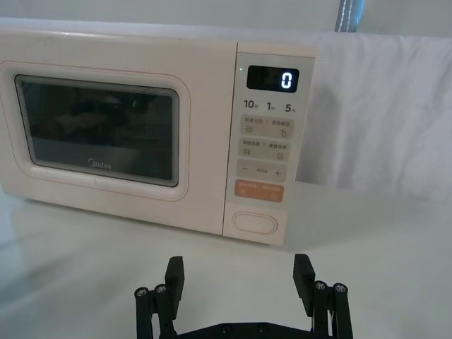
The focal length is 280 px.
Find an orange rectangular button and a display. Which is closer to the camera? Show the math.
Orange rectangular button: at (247, 188), depth ≈ 34.1 cm
Display: at (277, 79), depth ≈ 28.8 cm
Depths: 28.8 < 34.1
Closer to the camera: display
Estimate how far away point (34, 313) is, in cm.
26.3
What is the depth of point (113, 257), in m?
0.338
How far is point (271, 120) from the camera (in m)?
0.305
